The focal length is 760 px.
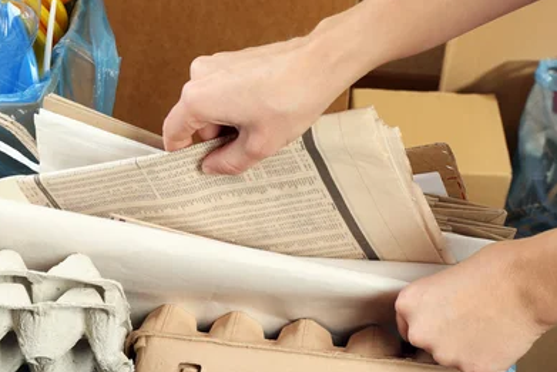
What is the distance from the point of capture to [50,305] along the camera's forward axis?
46 centimetres

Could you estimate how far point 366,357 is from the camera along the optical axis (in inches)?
20.0

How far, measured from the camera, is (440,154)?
0.69 metres

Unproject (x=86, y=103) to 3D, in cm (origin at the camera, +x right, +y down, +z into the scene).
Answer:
(-24, -10, 93)

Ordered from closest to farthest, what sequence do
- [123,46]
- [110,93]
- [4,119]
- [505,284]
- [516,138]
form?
[505,284], [4,119], [110,93], [123,46], [516,138]

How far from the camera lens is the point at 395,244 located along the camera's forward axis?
568 mm

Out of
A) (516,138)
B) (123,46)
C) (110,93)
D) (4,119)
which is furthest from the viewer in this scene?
(516,138)

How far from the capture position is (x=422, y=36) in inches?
23.2

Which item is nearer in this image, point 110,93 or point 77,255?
point 77,255

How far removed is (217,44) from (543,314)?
98 centimetres

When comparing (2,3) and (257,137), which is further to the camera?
(2,3)

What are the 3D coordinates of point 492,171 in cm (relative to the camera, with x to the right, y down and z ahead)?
(37, -3, 135)

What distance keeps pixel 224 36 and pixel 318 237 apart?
86cm

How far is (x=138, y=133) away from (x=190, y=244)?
11 centimetres

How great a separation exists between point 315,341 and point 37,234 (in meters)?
0.21

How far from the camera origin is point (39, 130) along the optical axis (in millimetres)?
565

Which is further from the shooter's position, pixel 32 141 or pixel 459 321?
pixel 32 141

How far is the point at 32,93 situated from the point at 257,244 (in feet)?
1.00

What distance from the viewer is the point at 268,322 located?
1.87 ft

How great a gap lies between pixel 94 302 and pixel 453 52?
1.21 meters

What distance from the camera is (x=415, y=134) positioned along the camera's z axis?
143 centimetres

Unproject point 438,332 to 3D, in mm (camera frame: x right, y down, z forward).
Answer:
(103, 95, 501)

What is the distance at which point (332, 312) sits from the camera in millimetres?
558
